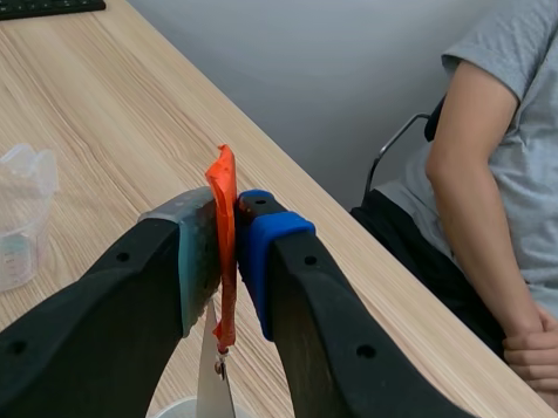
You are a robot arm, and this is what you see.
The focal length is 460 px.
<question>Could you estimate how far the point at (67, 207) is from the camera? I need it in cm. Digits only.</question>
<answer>48</answer>
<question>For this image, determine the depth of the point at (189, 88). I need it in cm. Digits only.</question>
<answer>66</answer>
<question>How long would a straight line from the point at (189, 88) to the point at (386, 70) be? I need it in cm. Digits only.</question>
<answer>48</answer>
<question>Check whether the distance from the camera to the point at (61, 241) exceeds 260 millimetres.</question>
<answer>Yep.</answer>
